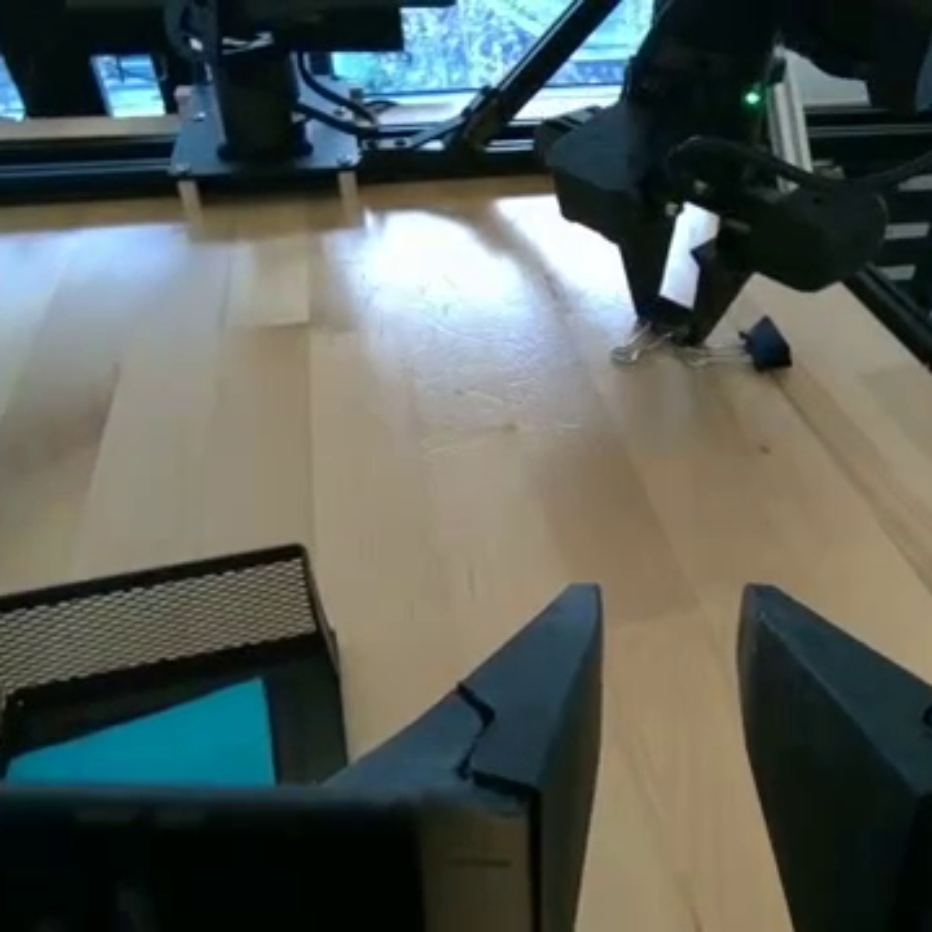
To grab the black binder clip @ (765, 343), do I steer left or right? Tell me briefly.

From what I can see, right.

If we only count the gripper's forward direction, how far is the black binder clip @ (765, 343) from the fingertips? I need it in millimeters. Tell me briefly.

353 mm or so.

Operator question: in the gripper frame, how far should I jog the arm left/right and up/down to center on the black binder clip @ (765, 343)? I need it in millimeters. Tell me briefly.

Shift 81 mm to the right and 33 mm down.

